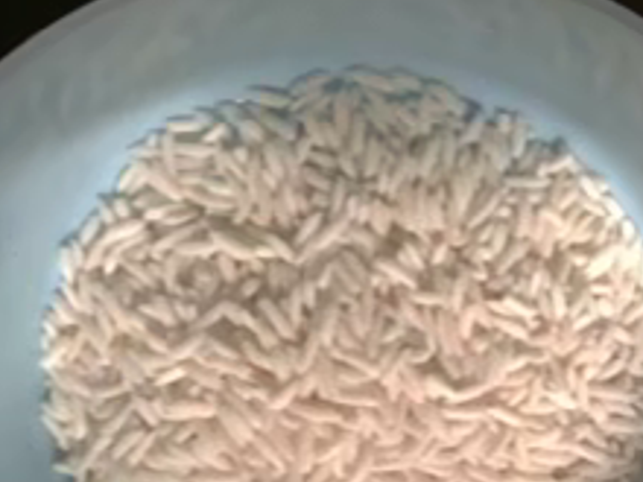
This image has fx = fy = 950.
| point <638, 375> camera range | 5.5 inches |
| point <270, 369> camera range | 5.3 inches |
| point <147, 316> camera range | 5.4 inches |
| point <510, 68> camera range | 4.8 inches |
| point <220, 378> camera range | 5.3 inches |
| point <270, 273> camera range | 5.3 inches |
